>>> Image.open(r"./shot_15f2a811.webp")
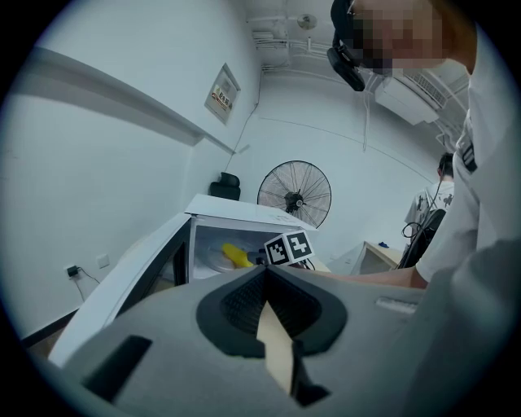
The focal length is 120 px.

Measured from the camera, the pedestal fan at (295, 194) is 1.147 m away.
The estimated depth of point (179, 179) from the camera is 1.048 m.
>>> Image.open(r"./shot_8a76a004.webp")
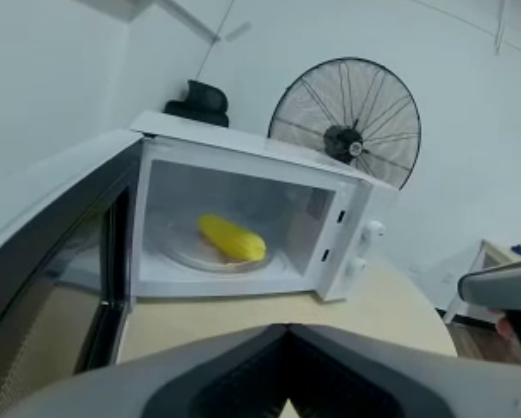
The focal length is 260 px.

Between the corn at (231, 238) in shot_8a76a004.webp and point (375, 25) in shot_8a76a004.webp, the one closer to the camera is the corn at (231, 238) in shot_8a76a004.webp.
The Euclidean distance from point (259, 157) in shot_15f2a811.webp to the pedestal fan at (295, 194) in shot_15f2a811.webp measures 0.876 m.
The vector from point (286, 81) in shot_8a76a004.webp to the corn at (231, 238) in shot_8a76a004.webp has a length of 1.438 m.
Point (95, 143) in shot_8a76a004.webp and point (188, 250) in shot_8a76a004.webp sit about 0.293 m from each other.
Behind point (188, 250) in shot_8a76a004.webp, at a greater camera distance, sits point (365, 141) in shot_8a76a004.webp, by 0.644 m.
